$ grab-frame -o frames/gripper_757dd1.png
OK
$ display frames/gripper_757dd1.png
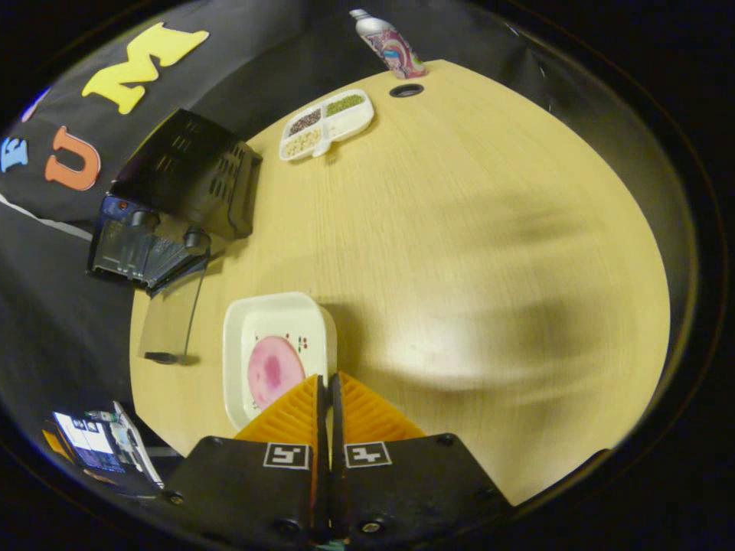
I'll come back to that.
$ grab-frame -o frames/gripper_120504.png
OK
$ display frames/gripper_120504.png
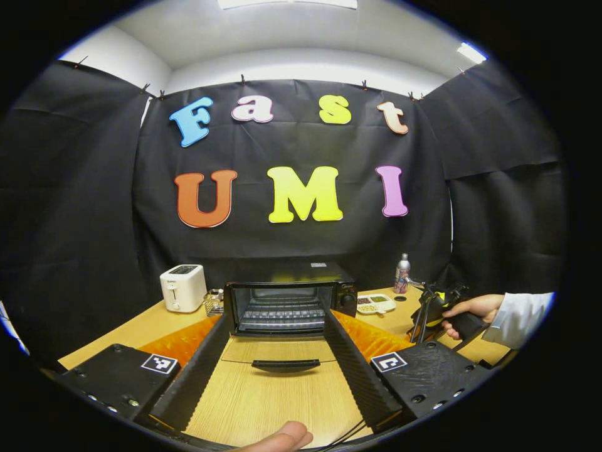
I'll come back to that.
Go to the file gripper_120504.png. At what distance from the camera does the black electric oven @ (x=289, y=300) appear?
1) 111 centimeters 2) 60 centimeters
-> 2) 60 centimeters
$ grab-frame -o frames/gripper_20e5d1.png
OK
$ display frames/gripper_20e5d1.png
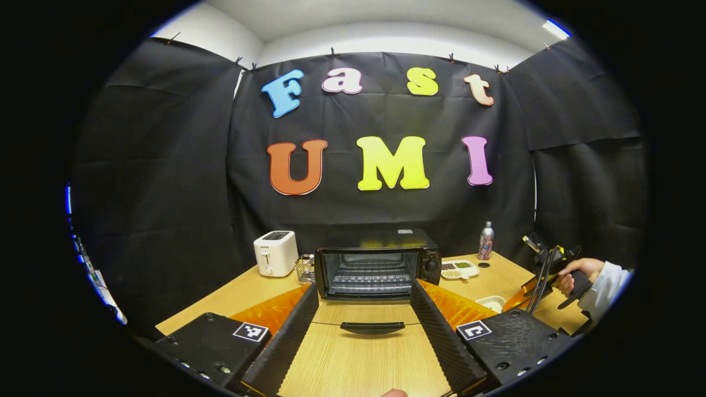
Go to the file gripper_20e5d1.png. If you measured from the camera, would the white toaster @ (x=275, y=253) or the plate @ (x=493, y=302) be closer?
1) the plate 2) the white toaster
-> 1) the plate
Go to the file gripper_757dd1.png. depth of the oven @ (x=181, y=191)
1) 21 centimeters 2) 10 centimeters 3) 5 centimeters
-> 1) 21 centimeters
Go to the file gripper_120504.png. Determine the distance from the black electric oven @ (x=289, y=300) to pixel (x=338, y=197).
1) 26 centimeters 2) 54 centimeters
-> 2) 54 centimeters
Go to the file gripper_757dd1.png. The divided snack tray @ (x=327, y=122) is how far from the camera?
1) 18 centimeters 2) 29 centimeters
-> 2) 29 centimeters
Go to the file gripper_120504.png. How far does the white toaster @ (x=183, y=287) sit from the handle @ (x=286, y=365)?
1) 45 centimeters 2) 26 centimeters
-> 1) 45 centimeters
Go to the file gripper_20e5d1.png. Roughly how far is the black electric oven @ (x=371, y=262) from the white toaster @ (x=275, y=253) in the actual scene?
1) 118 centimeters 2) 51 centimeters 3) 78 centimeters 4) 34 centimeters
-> 4) 34 centimeters
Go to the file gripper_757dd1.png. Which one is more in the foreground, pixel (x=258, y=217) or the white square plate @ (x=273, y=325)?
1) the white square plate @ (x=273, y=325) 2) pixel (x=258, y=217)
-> 1) the white square plate @ (x=273, y=325)
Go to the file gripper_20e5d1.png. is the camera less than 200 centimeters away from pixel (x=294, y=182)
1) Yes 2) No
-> 1) Yes
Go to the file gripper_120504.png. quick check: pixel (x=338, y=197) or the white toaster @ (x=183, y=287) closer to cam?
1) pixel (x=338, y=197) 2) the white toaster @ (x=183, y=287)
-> 2) the white toaster @ (x=183, y=287)
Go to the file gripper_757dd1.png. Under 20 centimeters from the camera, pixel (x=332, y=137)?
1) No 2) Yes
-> 1) No
